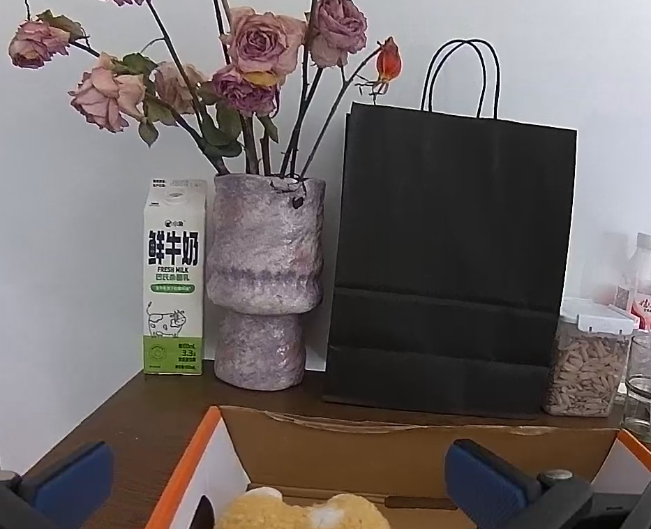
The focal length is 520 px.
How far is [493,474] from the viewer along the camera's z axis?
10.9 cm

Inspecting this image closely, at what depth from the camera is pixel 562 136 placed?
511mm

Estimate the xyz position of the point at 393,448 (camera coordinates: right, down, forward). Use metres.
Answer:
(0.052, 0.134, 0.366)

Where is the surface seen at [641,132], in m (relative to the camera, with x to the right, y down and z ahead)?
(0.437, -0.190, 0.609)

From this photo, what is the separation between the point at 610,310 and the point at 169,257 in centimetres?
54.3

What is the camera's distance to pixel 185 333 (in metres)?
0.596

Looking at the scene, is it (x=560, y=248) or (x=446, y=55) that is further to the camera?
(x=446, y=55)

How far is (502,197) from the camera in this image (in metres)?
0.534

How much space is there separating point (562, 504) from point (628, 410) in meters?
0.555

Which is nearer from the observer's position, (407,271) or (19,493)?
(19,493)

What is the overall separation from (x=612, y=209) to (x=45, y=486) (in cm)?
71.0

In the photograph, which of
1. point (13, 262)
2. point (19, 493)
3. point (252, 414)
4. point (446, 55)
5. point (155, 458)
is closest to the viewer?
point (19, 493)

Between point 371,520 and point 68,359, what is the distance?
24.21 inches

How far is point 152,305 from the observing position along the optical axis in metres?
0.584

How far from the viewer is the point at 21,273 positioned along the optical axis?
70.2 centimetres

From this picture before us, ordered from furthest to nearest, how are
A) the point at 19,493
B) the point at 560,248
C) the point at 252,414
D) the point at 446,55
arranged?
the point at 446,55, the point at 560,248, the point at 252,414, the point at 19,493

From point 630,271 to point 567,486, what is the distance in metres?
0.630

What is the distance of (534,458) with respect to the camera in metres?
0.366

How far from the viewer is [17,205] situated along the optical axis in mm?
688

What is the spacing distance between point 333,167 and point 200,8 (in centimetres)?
28.8

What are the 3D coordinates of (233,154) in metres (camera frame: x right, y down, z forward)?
(-0.095, -0.117, 0.536)

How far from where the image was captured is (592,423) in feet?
1.764
